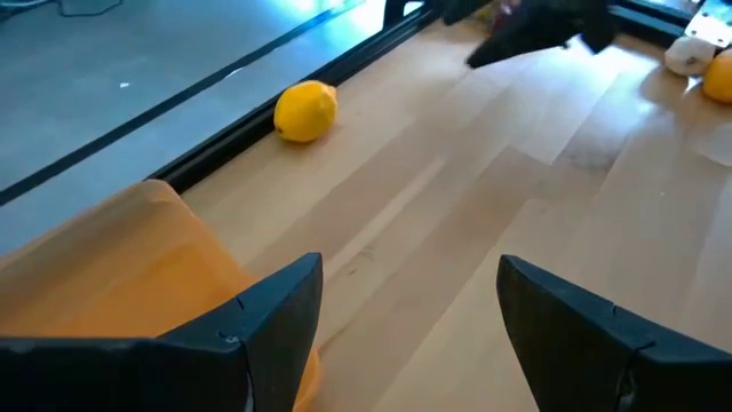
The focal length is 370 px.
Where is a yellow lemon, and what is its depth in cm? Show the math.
Location: (305, 109)
Opposite edges: (275, 112), (336, 112)
Span in pixels = 336 - 275 = 61 px
Physical span: about 5.9 cm
Depth = focal length * physical span / span in pixels = 370 * 5.9 / 61 = 35.8 cm
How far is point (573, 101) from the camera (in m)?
0.427
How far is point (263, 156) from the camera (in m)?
0.360
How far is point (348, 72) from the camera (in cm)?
43.2
